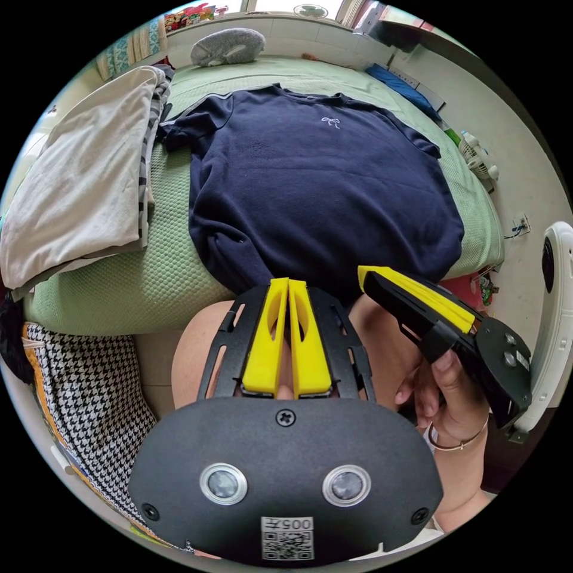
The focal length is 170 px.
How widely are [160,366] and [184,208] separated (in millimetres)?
863

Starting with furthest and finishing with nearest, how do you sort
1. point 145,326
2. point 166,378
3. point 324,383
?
point 166,378, point 145,326, point 324,383

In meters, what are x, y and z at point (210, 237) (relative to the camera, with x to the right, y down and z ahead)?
(-0.105, -0.069, 0.201)

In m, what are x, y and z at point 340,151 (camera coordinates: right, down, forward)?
(0.103, -0.280, 0.263)

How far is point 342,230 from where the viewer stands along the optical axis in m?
0.240

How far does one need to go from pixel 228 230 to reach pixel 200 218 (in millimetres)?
46

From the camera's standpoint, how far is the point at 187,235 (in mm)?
219

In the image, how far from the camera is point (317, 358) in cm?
7.4

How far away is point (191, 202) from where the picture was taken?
211 millimetres

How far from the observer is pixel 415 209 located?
260 mm

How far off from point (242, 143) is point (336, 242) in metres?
0.265

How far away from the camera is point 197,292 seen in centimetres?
23.0

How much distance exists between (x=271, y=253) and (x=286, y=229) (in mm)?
41

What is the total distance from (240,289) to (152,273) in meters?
0.154

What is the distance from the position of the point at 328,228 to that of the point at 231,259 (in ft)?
0.478

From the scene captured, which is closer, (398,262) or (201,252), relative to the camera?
(201,252)

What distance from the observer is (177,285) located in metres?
0.222

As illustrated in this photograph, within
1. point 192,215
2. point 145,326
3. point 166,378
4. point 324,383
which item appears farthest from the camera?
point 166,378

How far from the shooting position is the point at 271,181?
0.776ft

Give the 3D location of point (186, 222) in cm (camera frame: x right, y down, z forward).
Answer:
(-16.1, -10.4, 22.0)

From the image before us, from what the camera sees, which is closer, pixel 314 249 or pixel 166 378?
pixel 314 249

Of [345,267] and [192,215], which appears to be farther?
[345,267]

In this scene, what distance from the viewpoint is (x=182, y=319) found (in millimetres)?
249
